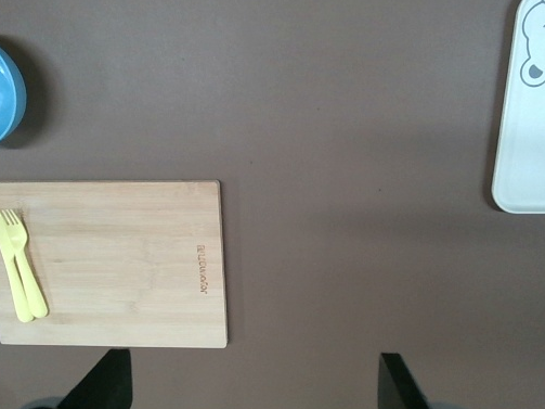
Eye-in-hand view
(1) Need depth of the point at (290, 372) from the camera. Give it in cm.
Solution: 61.0
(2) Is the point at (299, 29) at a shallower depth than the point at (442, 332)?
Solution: yes
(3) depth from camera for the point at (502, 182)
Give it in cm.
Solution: 52.3
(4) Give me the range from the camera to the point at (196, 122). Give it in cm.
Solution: 52.7
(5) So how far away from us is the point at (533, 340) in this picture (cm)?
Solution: 57.7
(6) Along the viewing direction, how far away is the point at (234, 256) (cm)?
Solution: 56.9
